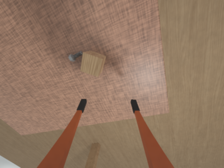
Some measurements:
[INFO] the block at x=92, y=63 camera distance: 143 mm.
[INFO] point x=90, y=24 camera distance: 148 mm.
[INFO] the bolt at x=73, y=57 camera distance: 168 mm.
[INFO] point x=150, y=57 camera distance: 160 mm.
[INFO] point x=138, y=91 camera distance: 197 mm.
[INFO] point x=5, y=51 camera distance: 192 mm.
